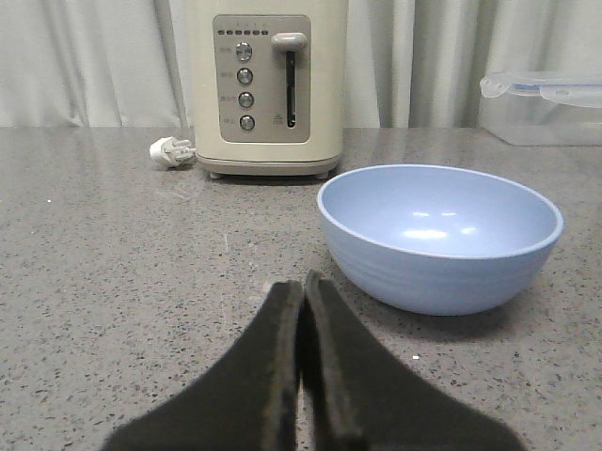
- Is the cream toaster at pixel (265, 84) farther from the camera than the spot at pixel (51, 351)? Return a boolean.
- true
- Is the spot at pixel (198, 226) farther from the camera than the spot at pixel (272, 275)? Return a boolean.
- true
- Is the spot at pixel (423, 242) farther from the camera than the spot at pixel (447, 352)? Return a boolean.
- true
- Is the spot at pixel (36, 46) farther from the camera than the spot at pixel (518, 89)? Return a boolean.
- true
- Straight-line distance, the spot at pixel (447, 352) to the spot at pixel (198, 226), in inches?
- 8.4 inches
